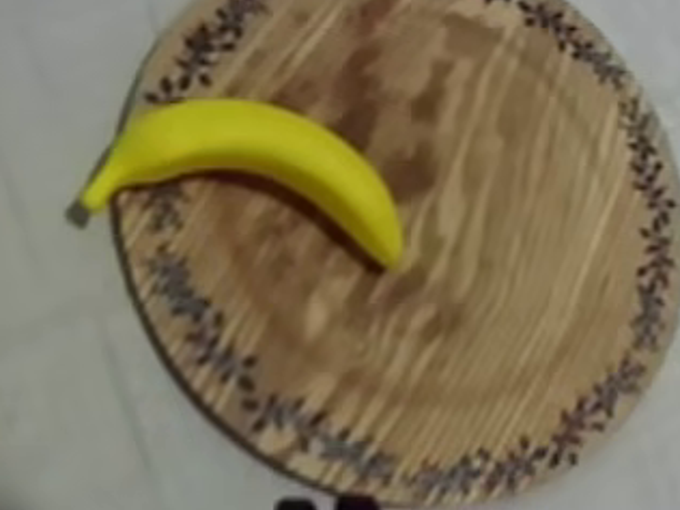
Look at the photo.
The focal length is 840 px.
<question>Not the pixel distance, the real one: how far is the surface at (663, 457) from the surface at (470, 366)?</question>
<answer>Roughly 5.2 inches.</answer>
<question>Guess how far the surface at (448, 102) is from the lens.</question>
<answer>Maybe 17.1 inches.</answer>
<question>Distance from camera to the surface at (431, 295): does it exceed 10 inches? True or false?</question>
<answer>True.</answer>
